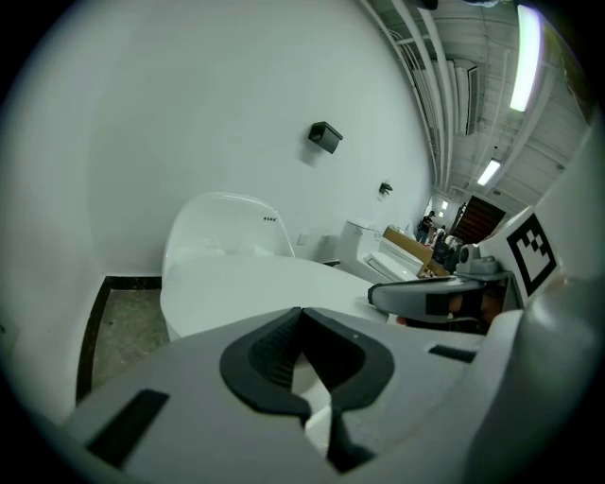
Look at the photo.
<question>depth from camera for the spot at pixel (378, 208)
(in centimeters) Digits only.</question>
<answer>159.7</answer>
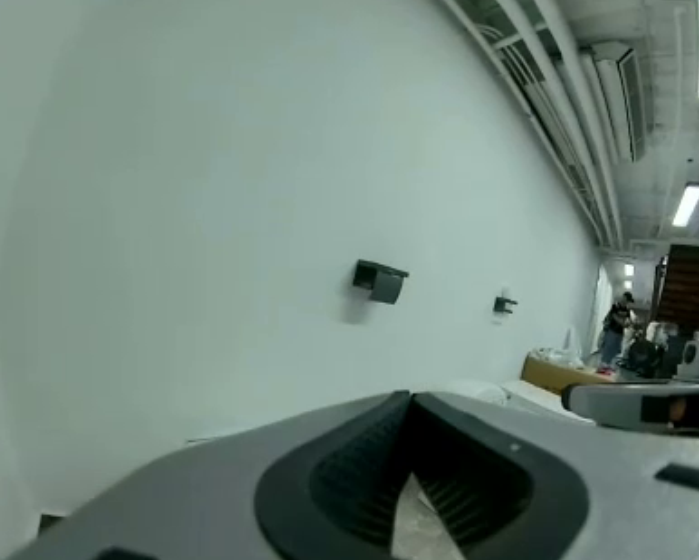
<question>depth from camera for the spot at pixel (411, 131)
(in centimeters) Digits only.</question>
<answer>104.0</answer>
